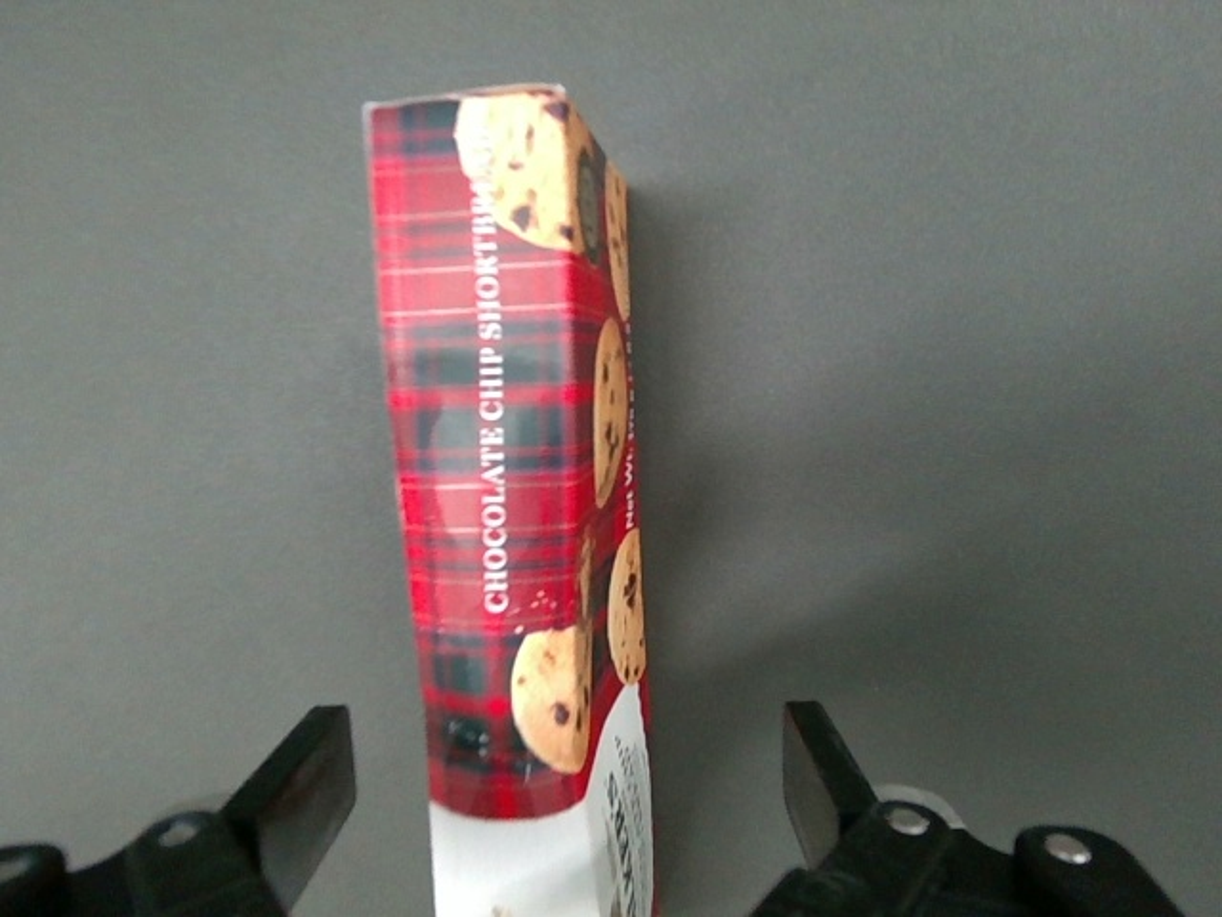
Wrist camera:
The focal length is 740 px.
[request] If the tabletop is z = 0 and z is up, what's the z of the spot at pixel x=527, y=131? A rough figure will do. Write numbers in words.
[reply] Three inches.
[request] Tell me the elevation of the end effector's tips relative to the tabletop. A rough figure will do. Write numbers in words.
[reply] Three inches.
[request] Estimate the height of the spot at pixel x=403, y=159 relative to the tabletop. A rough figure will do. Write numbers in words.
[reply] Three inches.
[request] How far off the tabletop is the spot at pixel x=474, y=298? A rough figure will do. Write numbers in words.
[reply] Four inches.
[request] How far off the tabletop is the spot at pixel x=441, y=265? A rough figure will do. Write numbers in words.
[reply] Four inches.
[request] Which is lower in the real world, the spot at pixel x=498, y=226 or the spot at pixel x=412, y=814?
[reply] The spot at pixel x=412, y=814.
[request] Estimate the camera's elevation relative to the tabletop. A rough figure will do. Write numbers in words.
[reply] Nine inches.
